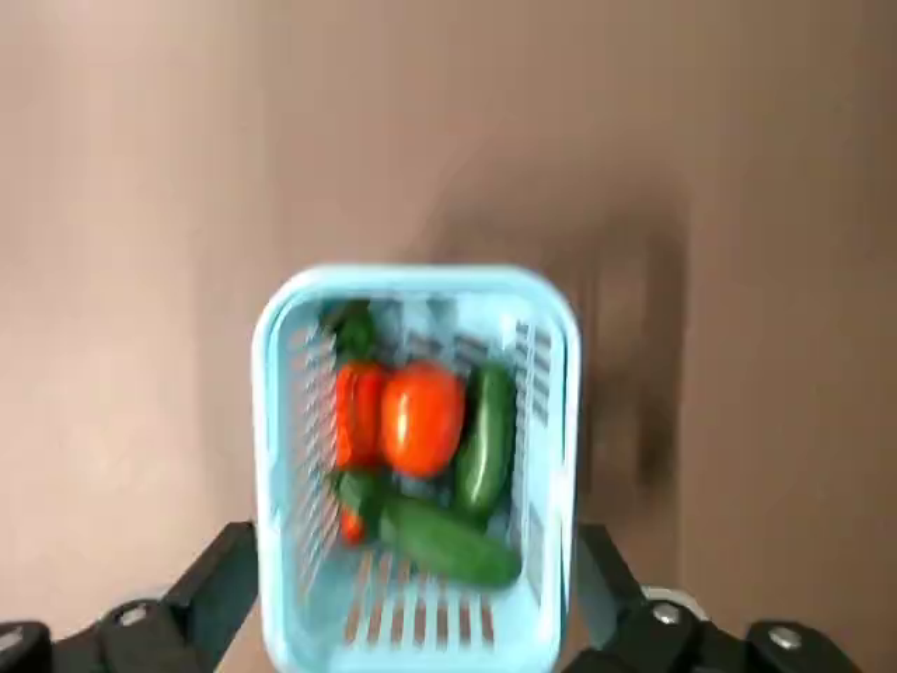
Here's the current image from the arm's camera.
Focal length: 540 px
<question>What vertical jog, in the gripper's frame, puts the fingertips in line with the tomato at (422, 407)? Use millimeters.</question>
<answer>28 mm down.</answer>
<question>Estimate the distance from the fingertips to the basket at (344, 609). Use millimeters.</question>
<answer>About 306 mm.</answer>
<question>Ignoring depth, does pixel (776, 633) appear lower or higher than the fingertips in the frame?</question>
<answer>Lower.</answer>
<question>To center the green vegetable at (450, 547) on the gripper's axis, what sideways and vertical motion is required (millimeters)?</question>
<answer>8 mm to the right and 140 mm down.</answer>
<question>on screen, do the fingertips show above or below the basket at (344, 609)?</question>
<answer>Above.</answer>
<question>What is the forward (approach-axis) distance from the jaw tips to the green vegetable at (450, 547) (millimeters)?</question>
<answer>About 255 mm.</answer>
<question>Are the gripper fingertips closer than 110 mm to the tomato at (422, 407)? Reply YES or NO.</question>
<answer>NO.</answer>
